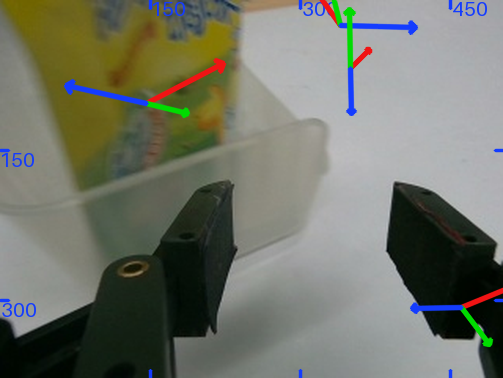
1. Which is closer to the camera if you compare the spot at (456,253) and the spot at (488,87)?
the spot at (456,253)
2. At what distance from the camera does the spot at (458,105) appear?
304 mm
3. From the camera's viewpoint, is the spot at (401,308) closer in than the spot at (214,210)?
nope
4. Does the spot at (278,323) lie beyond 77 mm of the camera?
yep
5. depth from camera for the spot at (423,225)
79 mm
